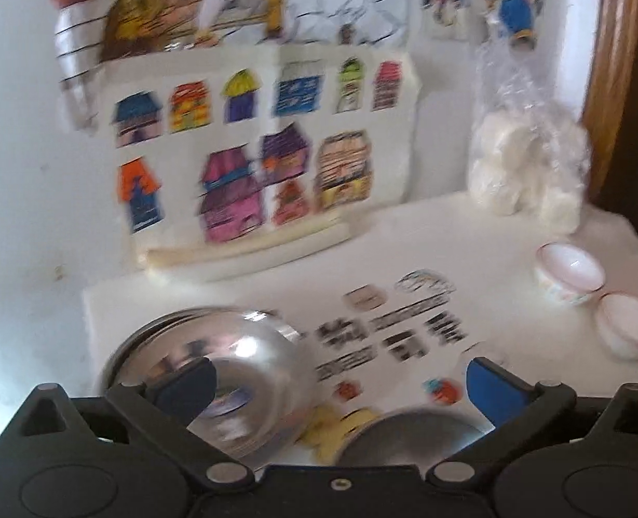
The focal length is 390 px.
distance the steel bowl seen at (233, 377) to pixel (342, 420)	0.092 m
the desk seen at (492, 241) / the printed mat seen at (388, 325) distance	0.208 m
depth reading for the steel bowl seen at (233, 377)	0.295 m
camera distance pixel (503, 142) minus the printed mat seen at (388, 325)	0.091 m
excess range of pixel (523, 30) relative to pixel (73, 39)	0.208 m
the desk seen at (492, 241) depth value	0.463 m
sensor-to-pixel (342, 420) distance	0.278 m
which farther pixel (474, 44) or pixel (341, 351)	Pixel (474, 44)
